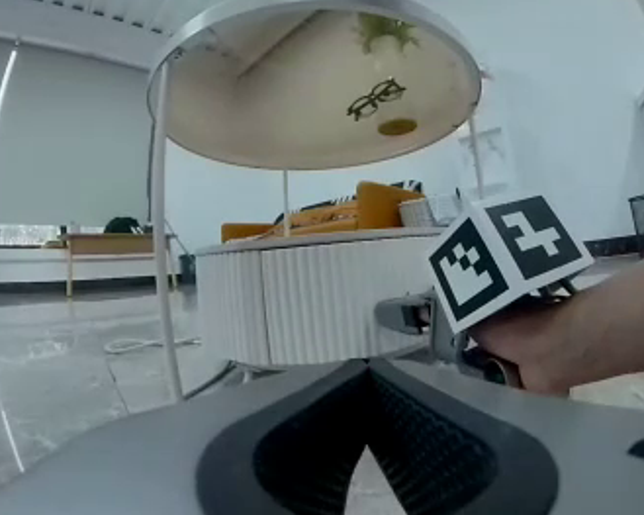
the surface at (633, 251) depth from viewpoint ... 106.6 cm
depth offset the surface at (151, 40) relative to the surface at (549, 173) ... 138.1 cm
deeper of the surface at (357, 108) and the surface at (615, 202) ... the surface at (615, 202)
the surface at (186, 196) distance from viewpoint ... 324.1 cm
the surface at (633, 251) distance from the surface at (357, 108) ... 167.4 cm
